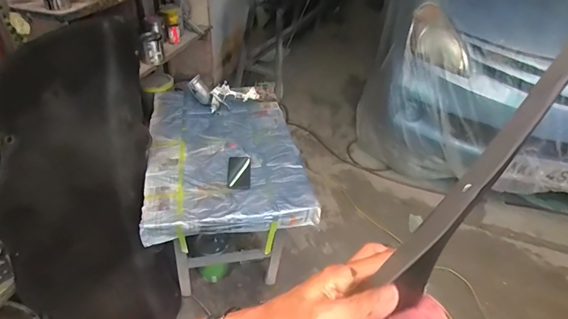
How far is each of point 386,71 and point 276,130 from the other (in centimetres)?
87.9

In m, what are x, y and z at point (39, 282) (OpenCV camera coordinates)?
(-0.802, 0.404, 1.117)

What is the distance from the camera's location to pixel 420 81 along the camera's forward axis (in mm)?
1942

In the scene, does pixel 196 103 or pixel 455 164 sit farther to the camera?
pixel 455 164

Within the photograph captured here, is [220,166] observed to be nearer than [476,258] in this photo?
Yes

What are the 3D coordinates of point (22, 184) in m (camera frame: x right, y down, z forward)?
(-0.744, 0.069, 0.970)

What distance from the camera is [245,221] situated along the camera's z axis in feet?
3.822

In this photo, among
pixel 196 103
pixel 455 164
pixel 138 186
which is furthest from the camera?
pixel 455 164

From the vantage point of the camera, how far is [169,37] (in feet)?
6.492

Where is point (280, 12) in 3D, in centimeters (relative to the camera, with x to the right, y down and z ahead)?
(-3.1, -108.2, 268.5)

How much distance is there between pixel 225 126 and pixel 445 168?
1.405 m

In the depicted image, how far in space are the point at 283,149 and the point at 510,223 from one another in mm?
1531

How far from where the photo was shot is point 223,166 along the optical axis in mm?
1363

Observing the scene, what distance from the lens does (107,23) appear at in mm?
1038

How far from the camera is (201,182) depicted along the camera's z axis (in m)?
1.282

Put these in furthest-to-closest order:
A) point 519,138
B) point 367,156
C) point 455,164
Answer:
point 367,156
point 455,164
point 519,138

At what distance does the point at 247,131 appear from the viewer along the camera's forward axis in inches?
60.41

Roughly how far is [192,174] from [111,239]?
14.20 inches

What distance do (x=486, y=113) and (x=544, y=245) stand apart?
813mm

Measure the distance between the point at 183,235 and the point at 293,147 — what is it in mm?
564

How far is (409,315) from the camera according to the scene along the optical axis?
30.7 centimetres

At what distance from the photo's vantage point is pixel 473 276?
1.916 metres

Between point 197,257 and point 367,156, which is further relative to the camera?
point 367,156
